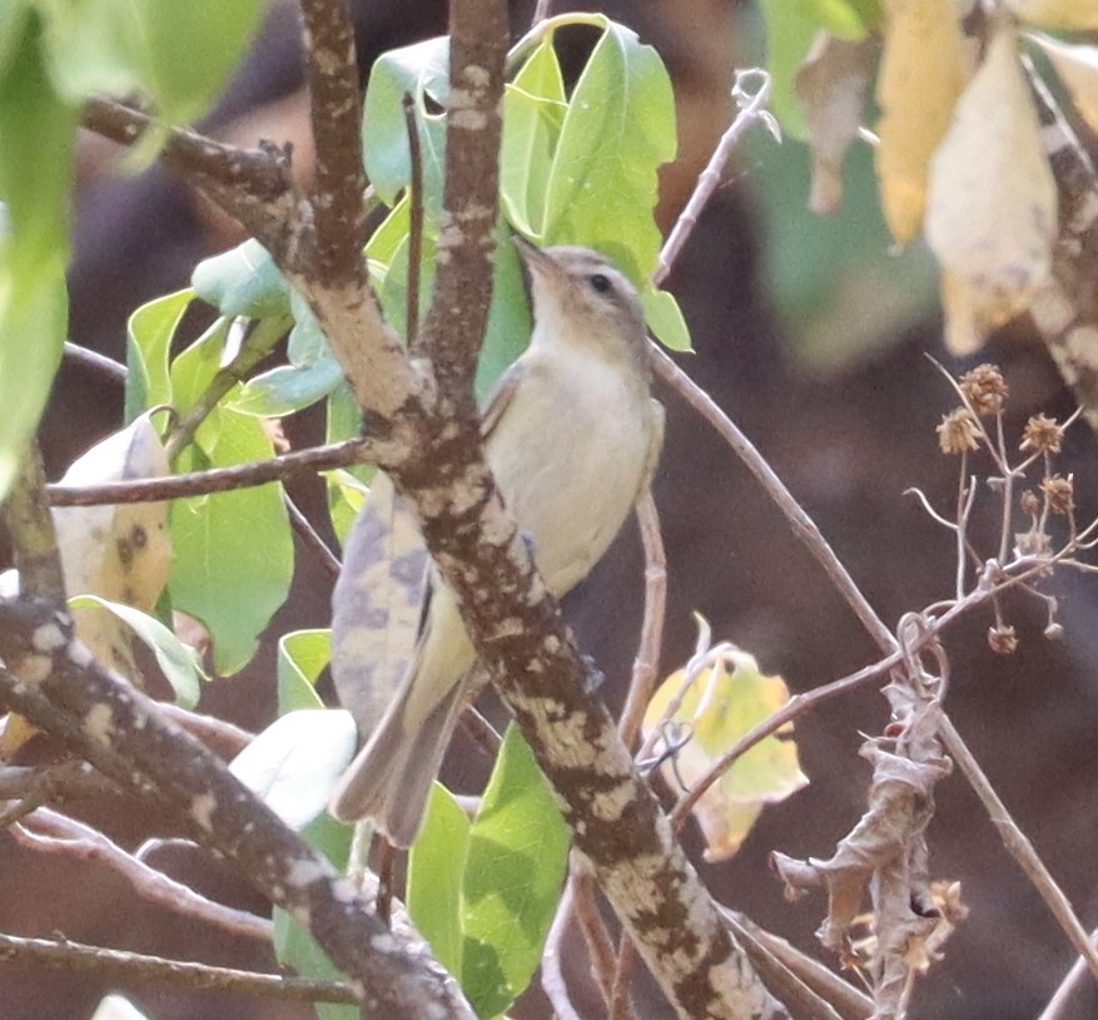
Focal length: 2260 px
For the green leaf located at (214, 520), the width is 22 mm.
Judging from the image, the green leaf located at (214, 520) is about 64 mm long.
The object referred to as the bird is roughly 132 mm long.
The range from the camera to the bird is 490 mm.
